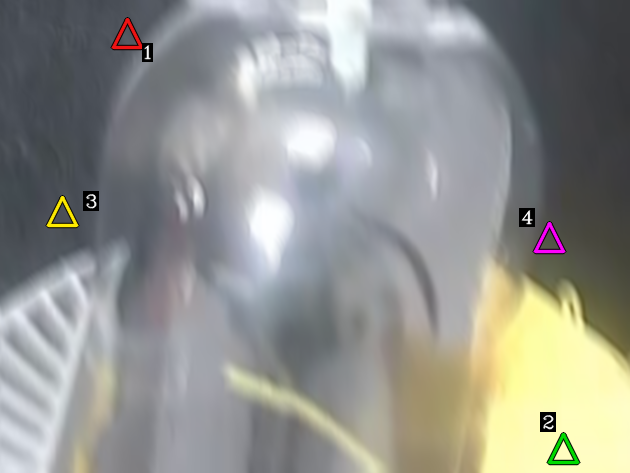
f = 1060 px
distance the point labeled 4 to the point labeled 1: 80 millimeters.
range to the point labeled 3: 174 millimeters.
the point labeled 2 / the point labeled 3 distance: 100 millimeters.
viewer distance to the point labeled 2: 100 millimeters.
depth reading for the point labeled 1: 173 millimeters.
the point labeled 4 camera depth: 186 millimeters.
